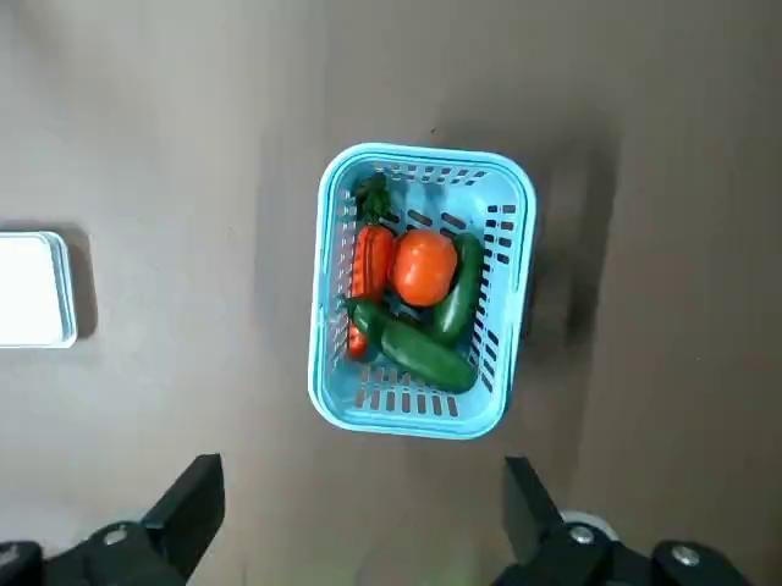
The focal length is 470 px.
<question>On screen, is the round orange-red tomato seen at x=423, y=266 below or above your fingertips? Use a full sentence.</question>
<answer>The round orange-red tomato seen at x=423, y=266 appears above the fingertips in the shot.</answer>
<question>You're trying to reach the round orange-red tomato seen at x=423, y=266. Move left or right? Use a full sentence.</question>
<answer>Horizontally, the round orange-red tomato seen at x=423, y=266 is offset from the gripper to the right.</answer>
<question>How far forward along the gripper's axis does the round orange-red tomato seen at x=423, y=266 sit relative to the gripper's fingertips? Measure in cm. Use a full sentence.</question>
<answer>In the gripper's forward direction, the gap from the tips to the round orange-red tomato seen at x=423, y=266 measures 37.2 cm.</answer>
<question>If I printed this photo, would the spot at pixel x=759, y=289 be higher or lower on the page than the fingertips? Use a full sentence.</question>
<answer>The spot at pixel x=759, y=289 is higher in the photo.</answer>
